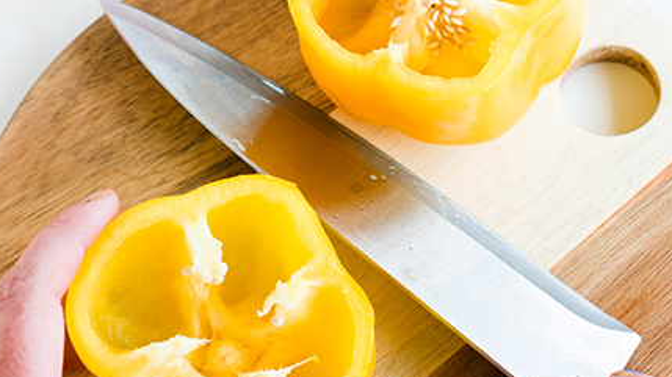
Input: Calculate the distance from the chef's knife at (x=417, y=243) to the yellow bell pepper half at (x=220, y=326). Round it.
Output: About 7 cm
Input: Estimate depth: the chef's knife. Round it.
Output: About 66 cm
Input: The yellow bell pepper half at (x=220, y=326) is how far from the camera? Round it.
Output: About 65 cm
